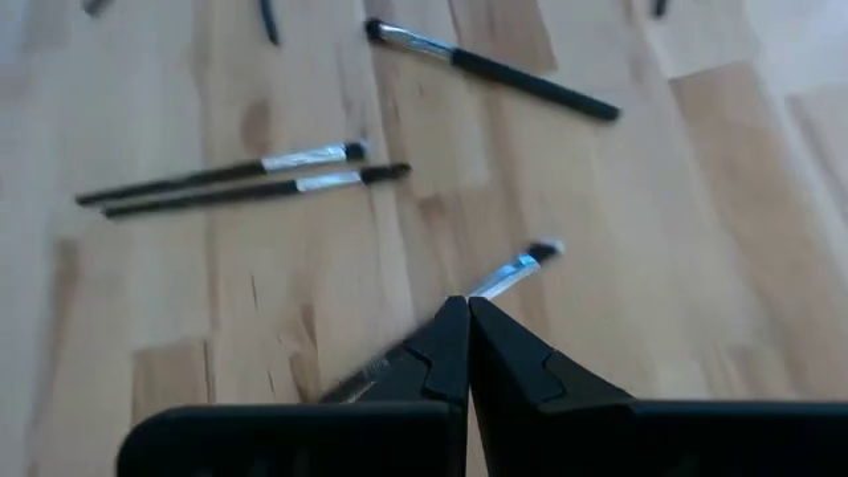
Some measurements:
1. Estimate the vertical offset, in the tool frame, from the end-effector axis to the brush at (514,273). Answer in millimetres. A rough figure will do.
You'd move 21 mm down.
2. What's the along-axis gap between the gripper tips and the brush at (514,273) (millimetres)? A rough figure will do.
Around 68 mm forward.
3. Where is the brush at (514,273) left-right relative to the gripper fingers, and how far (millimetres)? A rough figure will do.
From here, 24 mm right.
